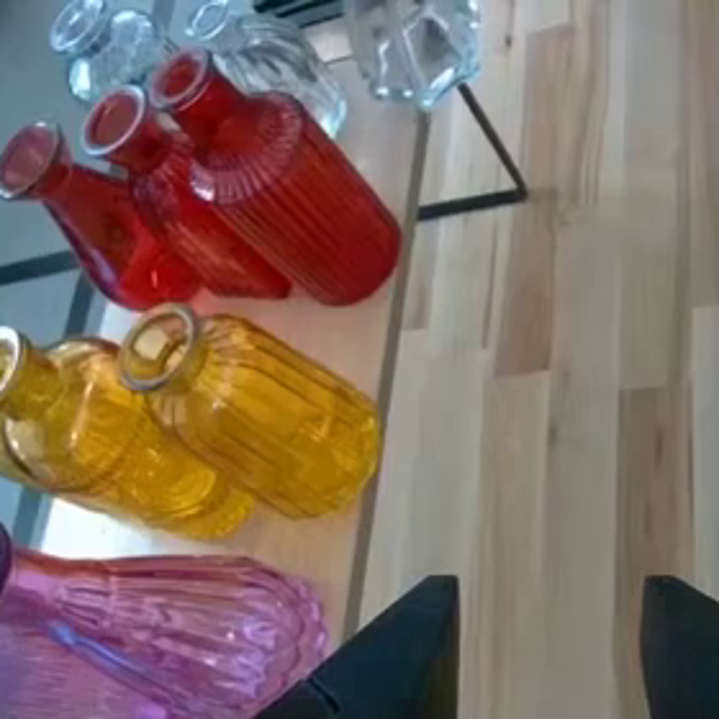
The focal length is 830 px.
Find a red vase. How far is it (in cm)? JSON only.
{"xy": [278, 178], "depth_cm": 34.0}
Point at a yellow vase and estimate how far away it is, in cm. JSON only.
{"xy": [270, 419], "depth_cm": 31.5}
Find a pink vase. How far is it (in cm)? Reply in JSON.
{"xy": [3, 704], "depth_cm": 29.1}
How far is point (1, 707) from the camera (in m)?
0.29
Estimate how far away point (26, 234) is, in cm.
244.2
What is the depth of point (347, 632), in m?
0.35
